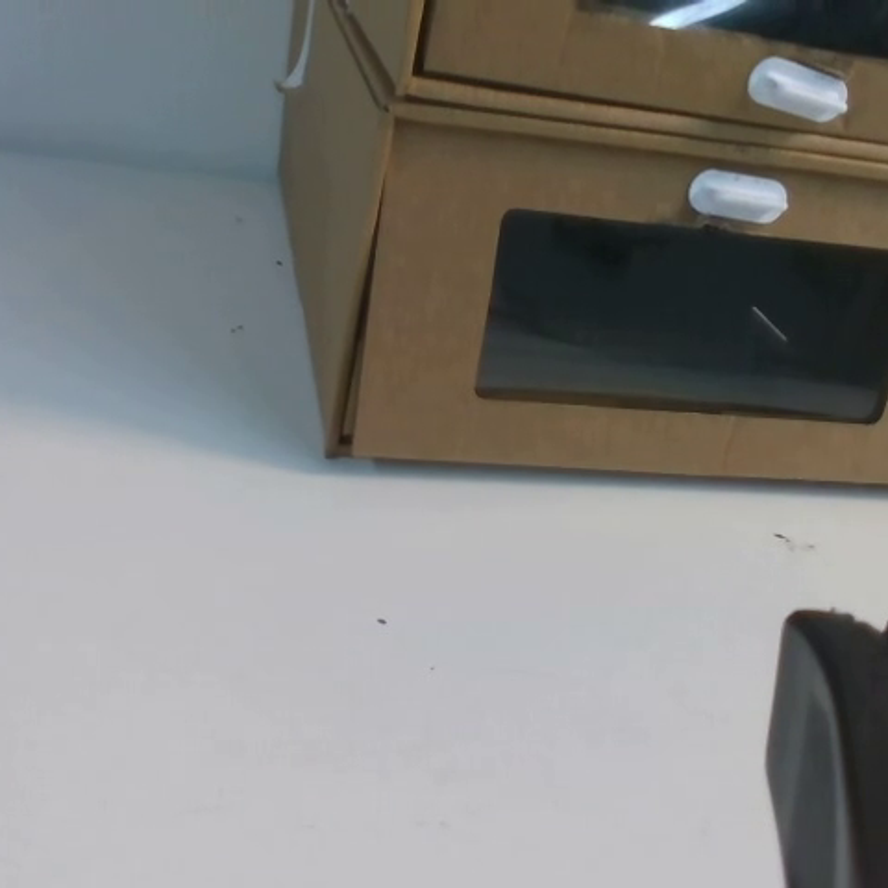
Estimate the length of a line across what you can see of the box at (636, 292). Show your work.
Real span ~ 13.1 cm
Edges: (593, 469), (676, 135)
Span in pixels = sqrt((676 - 593)**2 + (469 - 135)**2) = 344 px
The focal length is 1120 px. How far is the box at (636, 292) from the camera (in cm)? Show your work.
Depth = focal length * real span / span in pixels = 1120 * 13.1 / 344 = 42.7 cm
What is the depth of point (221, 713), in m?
0.31
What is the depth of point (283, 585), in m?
0.36
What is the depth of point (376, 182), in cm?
37.8
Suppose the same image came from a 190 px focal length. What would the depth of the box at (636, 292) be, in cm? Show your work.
Depth = focal length * real span / span in pixels = 190 * 13.1 / 344 = 7.2 cm
